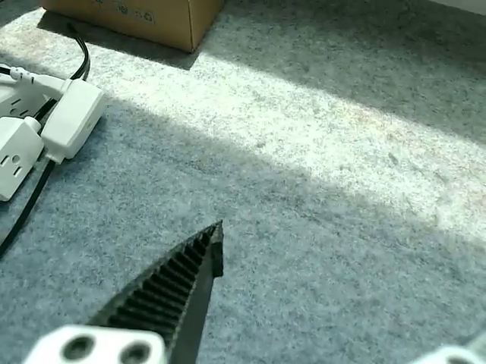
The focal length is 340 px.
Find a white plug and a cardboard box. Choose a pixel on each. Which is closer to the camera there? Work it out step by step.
White plug: at (71, 121), depth ≈ 21.6 cm
Cardboard box: at (172, 23), depth ≈ 27.5 cm
Compare the depths: 21.6 < 27.5
Closer to the camera: white plug
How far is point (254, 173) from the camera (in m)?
0.238
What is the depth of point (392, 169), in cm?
24.7
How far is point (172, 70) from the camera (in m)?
0.284
